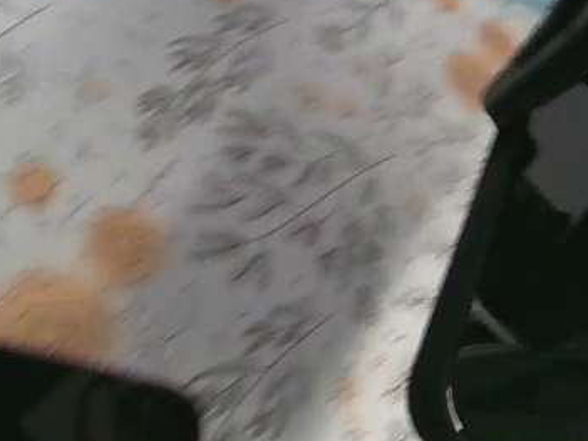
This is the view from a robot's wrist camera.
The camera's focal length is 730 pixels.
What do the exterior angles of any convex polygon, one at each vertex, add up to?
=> They always add up to 360 degrees.
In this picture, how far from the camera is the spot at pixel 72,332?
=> 23.3 cm
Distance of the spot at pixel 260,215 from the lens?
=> 28.9 cm
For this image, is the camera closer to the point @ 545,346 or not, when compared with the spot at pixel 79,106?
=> yes
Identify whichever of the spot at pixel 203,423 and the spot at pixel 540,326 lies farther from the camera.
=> the spot at pixel 203,423
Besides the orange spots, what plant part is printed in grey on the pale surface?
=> Leaves
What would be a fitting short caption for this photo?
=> Blurry printed fabric between dark objects
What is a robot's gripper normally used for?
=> Grasping
